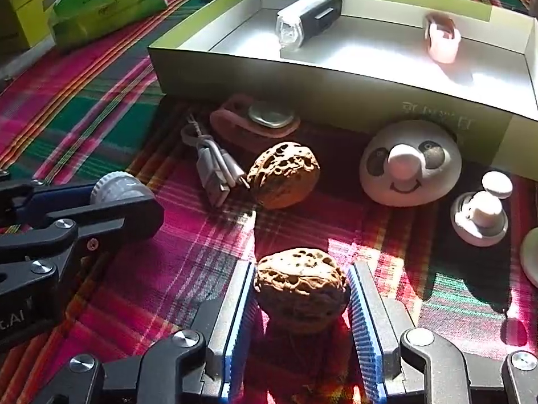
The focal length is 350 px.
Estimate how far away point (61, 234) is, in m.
0.09
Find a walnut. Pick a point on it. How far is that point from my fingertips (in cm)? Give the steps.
Where the fingertips would meet: at (301, 280), depth ≈ 12.9 cm
Walnut: at (301, 297), depth ≈ 10.2 cm
Ahead = object depth - fingertip depth = 10.2 - 12.9 = -2.7 cm
Right of the fingertips ≈ 0.0 cm
Down from the fingertips ≈ -0.2 cm
Distance = √(ahead² + right² + down²) = √((-2.7)² + 0.0² + (-0.2)²) = 2.7 cm
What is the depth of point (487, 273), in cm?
12.5
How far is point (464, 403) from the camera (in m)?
0.05
